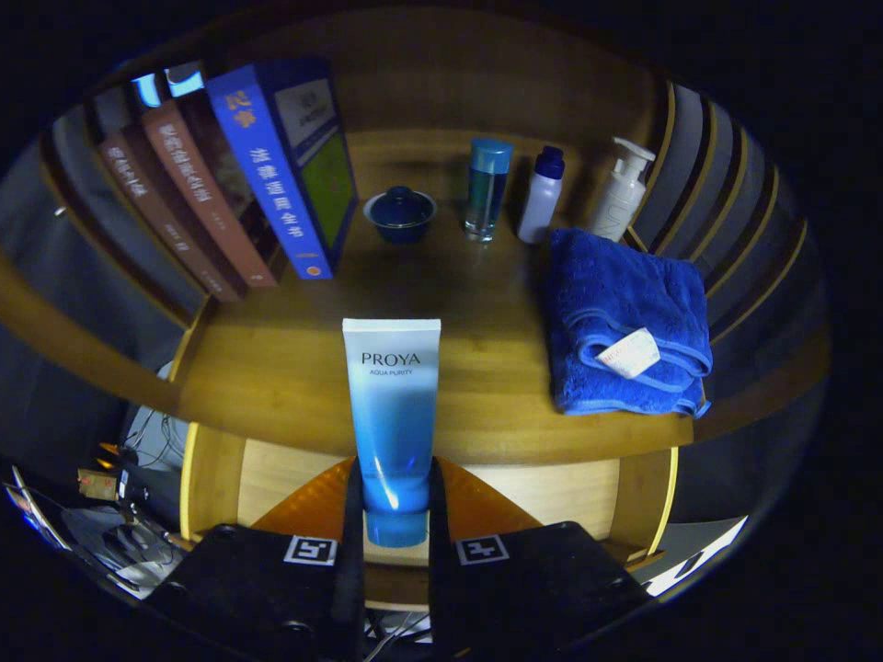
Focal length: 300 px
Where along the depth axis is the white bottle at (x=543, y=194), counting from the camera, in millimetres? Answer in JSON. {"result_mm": 240}
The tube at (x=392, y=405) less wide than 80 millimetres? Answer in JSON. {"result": true}
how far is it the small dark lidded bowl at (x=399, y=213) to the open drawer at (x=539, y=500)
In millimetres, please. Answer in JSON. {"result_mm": 383}
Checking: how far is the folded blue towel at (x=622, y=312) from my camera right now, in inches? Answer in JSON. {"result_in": 7.3}
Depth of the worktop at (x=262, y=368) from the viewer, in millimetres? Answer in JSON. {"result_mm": 267}
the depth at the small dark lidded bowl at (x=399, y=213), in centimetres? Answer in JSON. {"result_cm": 28.3}
